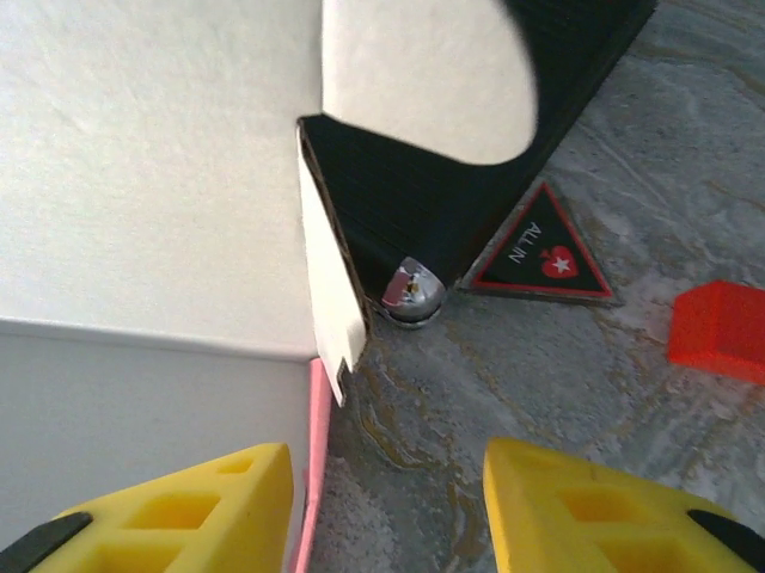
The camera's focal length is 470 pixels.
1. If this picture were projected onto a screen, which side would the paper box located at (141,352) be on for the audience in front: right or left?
Left.
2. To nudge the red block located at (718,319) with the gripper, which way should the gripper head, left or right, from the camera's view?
Right.
